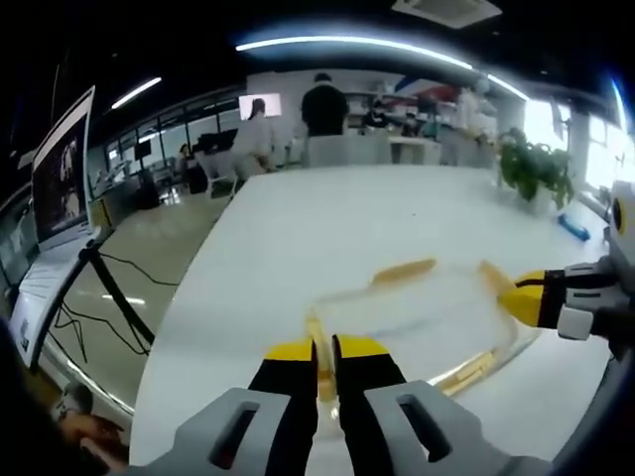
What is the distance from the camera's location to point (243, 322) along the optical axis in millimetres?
248

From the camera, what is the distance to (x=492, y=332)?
0.17 meters

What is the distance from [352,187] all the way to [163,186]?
485.0 cm

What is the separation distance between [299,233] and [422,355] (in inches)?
13.11

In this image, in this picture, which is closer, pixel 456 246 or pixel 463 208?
pixel 456 246

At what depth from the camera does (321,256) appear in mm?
366

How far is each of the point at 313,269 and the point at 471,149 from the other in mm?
1598

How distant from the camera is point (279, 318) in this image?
25.3 centimetres

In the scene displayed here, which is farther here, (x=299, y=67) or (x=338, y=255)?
(x=299, y=67)

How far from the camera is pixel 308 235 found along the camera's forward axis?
0.43 metres

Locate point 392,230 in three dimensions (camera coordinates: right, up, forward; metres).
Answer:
(0.145, 0.015, 0.426)

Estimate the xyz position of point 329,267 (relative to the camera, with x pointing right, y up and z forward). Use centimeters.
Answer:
(1.0, -4.8, 33.8)

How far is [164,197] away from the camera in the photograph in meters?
3.61

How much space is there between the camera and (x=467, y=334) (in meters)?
0.18

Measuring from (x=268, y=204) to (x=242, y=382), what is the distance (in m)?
0.50

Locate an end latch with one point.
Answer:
(322, 355)

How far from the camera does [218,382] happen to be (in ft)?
0.56
